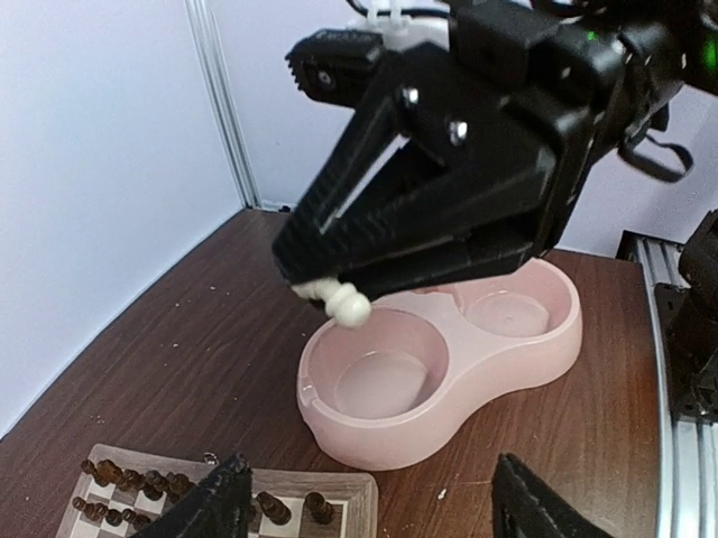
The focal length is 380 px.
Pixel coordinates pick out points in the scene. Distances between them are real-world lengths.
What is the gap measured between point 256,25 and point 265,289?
451mm

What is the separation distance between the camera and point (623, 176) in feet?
1.445

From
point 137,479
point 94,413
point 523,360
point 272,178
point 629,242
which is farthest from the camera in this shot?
point 272,178

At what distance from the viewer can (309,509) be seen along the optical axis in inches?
8.60

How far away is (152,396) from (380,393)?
0.262m

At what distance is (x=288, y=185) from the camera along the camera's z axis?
0.719 meters

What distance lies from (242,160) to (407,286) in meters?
0.690

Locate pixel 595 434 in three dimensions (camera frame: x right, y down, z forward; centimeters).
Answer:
(19.7, 13.4, 27.1)

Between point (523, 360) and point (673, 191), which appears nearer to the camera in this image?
point (523, 360)

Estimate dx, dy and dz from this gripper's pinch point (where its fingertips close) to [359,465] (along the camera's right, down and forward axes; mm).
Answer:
(-9, 98, 190)

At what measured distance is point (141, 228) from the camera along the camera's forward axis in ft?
1.802

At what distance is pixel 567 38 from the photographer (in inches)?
2.94

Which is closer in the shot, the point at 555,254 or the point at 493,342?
the point at 493,342

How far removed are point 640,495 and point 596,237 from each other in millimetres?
401

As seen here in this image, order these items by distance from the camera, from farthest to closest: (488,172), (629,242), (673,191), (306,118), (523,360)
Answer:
(306,118), (629,242), (673,191), (523,360), (488,172)

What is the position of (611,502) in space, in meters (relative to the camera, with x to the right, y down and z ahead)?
(0.192, 0.175, 0.221)

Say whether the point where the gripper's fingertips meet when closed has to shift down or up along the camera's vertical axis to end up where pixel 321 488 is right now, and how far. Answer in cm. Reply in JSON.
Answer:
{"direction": "down", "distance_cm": 10.3}

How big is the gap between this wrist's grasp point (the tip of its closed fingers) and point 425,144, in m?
0.099

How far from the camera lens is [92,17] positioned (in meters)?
0.366

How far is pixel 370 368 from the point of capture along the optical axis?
0.368 m

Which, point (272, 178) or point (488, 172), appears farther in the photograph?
point (272, 178)

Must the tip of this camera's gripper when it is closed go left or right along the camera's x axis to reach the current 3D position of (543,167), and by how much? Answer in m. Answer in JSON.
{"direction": "right", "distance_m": 0.042}

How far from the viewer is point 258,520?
23.5cm

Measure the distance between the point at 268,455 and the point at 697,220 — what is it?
64.2 centimetres

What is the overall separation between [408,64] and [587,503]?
31.4 centimetres

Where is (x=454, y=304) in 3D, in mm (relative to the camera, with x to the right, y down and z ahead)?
(89, 24, 385)

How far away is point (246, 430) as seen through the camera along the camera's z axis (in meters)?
0.328
